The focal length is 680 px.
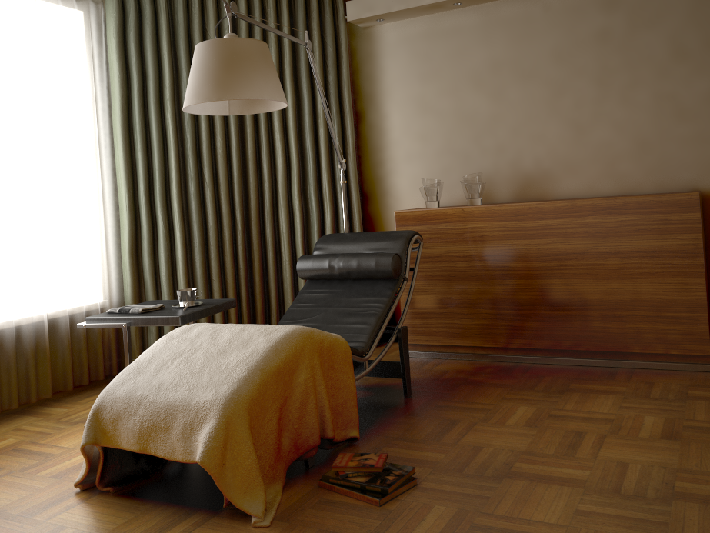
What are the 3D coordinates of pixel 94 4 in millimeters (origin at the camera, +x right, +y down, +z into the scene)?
(-1575, -1578, 3977)

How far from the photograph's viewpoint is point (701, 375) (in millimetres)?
3384

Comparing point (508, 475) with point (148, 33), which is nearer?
point (508, 475)

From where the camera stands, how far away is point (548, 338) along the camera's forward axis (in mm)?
3787

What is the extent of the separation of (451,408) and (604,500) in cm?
106

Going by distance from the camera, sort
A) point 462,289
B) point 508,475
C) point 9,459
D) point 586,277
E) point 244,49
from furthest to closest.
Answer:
point 462,289
point 586,277
point 9,459
point 244,49
point 508,475

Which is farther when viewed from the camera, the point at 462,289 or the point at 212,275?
the point at 212,275

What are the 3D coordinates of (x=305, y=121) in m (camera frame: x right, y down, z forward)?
(-0.32, -0.94, 4.38)

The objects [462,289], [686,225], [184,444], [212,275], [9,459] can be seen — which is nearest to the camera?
[184,444]

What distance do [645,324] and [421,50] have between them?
2193 mm

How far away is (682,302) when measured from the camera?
3441 millimetres

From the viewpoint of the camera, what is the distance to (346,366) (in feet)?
9.27

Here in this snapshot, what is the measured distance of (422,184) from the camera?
417 cm

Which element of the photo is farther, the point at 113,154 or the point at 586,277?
the point at 113,154

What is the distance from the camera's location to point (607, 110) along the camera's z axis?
3.89 meters

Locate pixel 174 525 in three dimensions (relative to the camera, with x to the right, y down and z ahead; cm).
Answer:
(-56, 80, 222)

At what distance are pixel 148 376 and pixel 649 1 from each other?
3298 mm

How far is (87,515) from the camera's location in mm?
2340

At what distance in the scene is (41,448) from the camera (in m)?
3.05

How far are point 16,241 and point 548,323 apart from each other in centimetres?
288

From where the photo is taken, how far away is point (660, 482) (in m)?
2.26

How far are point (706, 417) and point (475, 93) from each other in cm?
233

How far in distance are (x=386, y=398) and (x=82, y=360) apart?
1.78 m
